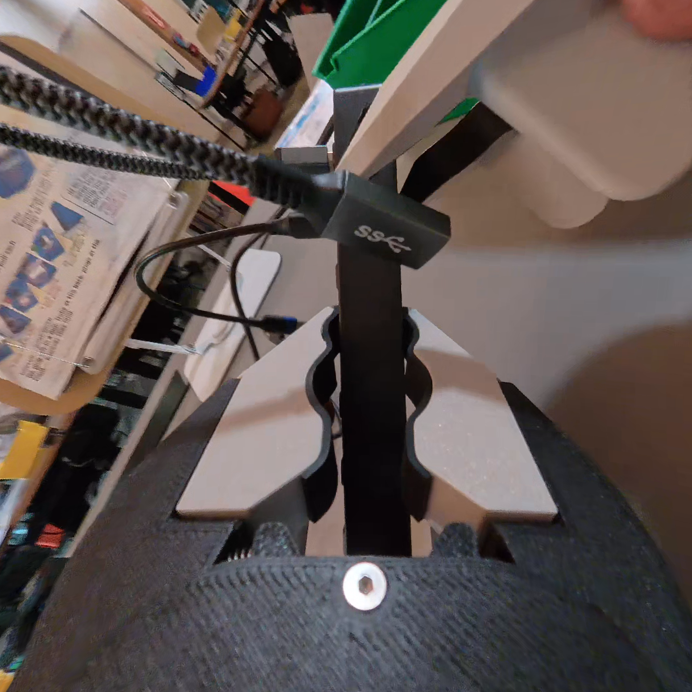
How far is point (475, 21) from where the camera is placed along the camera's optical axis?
0.07 meters

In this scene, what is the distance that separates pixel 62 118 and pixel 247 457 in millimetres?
71

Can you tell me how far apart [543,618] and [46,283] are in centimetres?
47.2

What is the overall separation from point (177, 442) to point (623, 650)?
8.1 centimetres

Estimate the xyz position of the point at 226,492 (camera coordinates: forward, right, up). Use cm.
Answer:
(6.9, -2.2, -2.7)

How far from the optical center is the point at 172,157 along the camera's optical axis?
2.84 inches

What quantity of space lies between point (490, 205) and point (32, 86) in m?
0.24

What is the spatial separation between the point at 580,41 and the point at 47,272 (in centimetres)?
45.9

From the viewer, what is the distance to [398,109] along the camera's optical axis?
0.265 feet

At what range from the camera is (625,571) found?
53 millimetres

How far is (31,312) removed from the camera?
380 millimetres

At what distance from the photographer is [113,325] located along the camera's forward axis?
389mm

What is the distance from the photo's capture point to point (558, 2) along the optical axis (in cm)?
6.6

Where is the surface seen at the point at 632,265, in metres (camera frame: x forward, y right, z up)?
(0.163, 0.139, 0.039)

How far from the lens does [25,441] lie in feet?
5.52

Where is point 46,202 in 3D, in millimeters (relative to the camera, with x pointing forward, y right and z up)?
(373, -290, 141)

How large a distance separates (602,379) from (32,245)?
48.9cm

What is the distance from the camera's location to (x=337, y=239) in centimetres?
9.4
